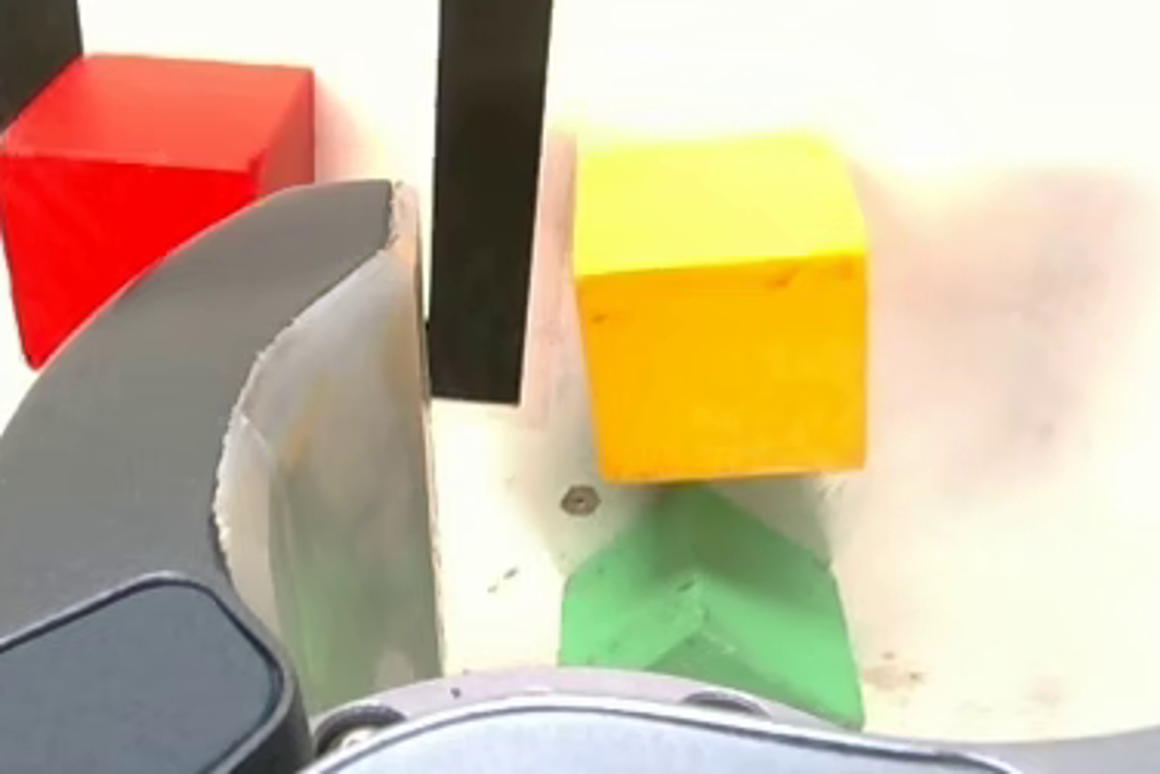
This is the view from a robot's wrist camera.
The true width of the yellow cube at (723, 306) is 4.0 centimetres.
The green cube at (711, 602) has a depth from the camera of 21.1 centimetres.
The camera sees the red cube at (152, 183) at a depth of 17.2 centimetres.
